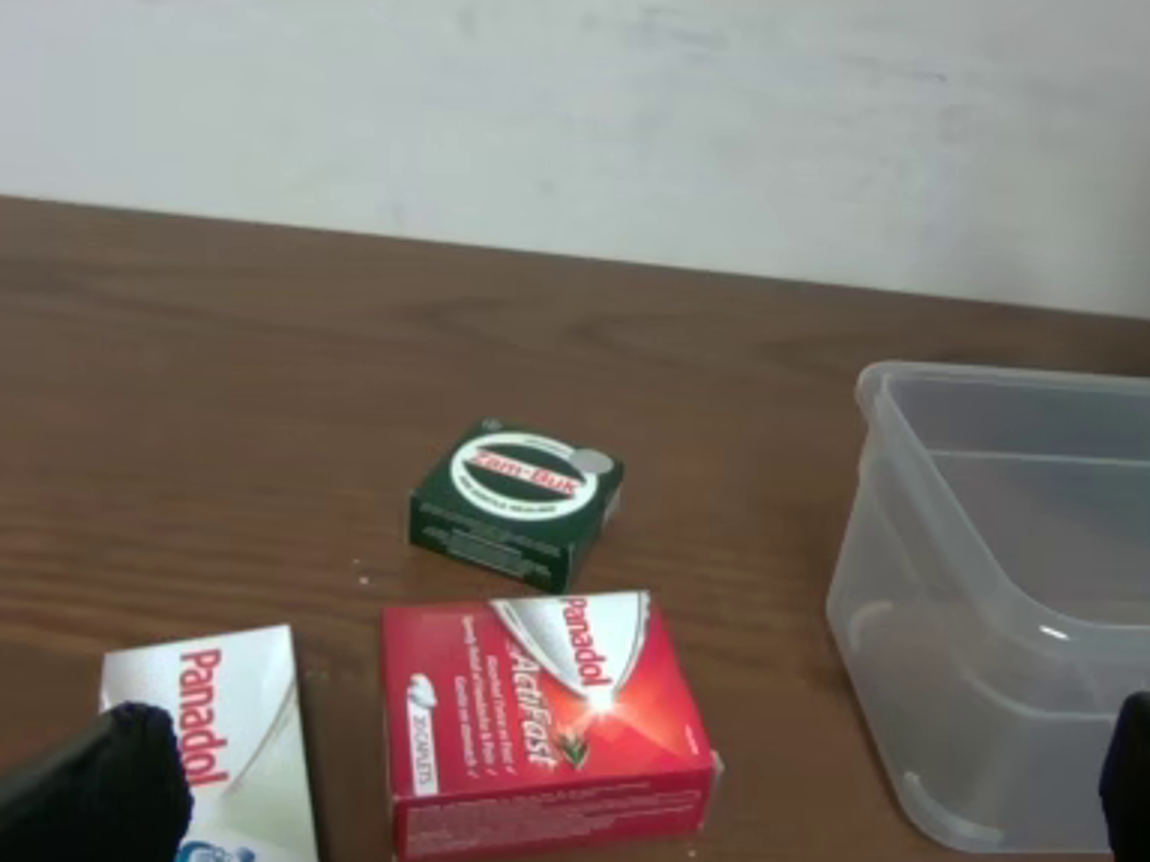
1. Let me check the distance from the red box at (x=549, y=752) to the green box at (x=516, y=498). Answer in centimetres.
11.7 centimeters.
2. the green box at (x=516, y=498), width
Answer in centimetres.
6.8 centimeters.
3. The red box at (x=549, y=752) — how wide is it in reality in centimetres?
8.4 centimeters.
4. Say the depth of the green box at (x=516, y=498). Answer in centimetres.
36.0 centimeters.
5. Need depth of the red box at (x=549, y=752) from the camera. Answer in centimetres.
26.1 centimeters.
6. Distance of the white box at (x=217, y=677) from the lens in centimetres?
26.7 centimeters.
